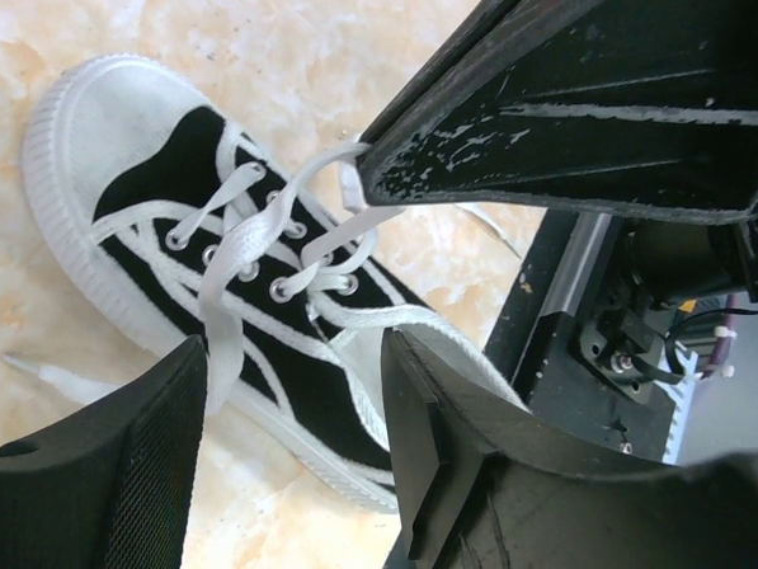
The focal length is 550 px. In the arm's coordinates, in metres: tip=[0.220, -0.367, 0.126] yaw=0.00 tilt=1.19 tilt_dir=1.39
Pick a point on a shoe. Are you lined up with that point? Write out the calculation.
Shoe: at (173, 178)
Spot straight below the gripper: (235, 368)
Error right in the image ≈ -0.027 m
Error up in the image ≈ 0.073 m
Image right, in the arm's axes = (cos(yaw), sin(yaw)) = (cos(0.00), sin(0.00)) = (1.000, 0.000)
Image up, in the arm's axes = (-sin(yaw), cos(yaw)) = (0.000, 1.000)
Move = error right × image right + error up × image up = -0.027 × (1.000, 0.000) + 0.073 × (0.000, 1.000) = (-0.027, 0.073) m
New position = tip + move = (0.220, -0.367) + (-0.027, 0.073) = (0.193, -0.294) m
Length of the move = √((-0.027)² + 0.073²) = 0.078 m
Lined up (within 0.02 m)? 0.078 ≥ 0.02, so no
